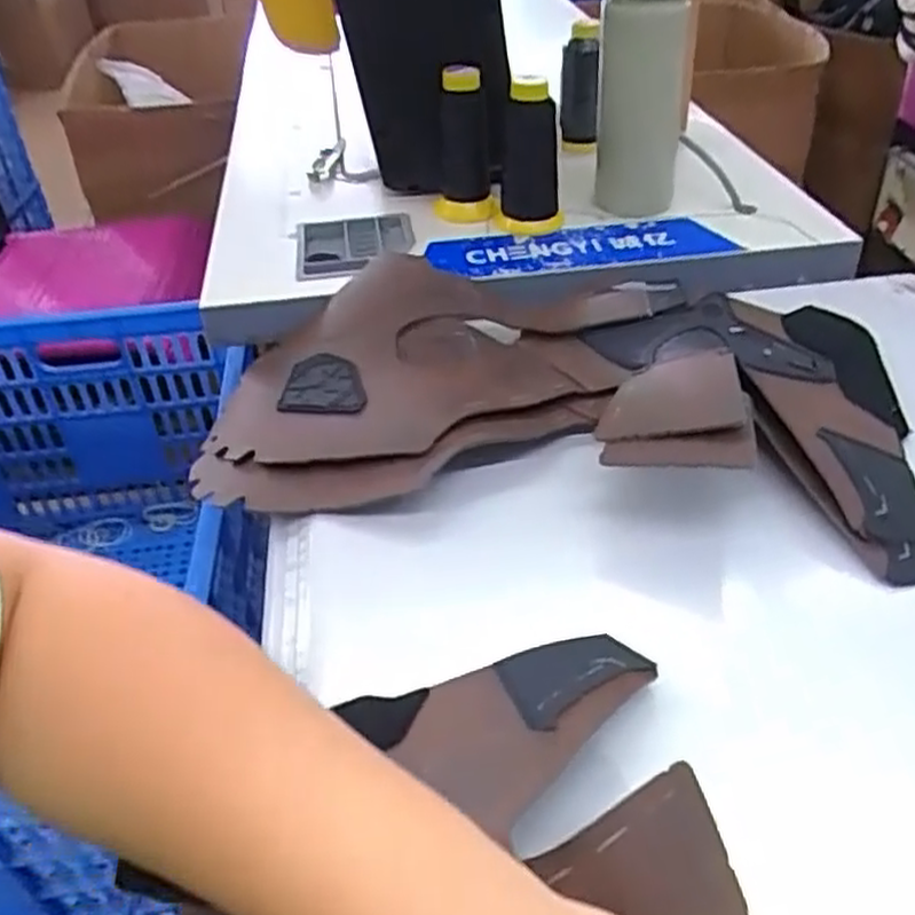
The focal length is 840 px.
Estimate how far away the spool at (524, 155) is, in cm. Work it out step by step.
Edges: (529, 75), (528, 235)
Real span ≈ 13.2 cm
Span in the image = √((529 - 528)² + (235 - 75)²) = 160 px
Distance from the camera = focal length × real span / span in the image = 840 × 13.2 / 160 = 69.3 cm
